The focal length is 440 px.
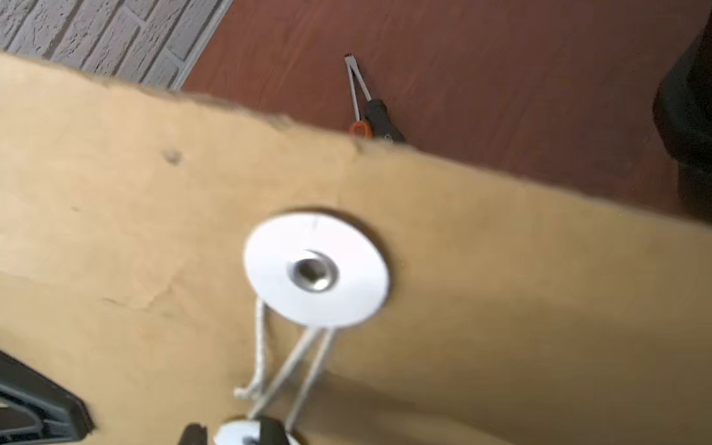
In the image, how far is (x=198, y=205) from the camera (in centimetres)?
7.0

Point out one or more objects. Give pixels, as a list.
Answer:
- string [285, 374]

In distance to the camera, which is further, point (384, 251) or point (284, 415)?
point (284, 415)

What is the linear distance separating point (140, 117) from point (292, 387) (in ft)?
0.209

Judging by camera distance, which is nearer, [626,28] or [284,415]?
[284,415]

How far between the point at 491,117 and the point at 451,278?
13.38 inches

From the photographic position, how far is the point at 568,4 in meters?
0.400

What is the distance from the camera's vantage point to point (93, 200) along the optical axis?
0.070m

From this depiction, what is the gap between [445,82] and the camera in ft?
1.373

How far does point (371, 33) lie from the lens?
472 millimetres

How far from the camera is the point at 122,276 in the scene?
0.082 meters

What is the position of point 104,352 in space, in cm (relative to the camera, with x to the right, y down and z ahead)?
(-6.3, 3.1, 10.1)

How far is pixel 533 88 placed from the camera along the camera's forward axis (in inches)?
15.25

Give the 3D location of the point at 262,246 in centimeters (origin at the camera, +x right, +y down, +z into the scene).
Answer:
(-1.6, 0.4, 7.2)

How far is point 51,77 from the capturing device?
5.8 cm

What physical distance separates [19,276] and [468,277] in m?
0.094

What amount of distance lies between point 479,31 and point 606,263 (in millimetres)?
398

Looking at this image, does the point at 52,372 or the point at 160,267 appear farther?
the point at 52,372
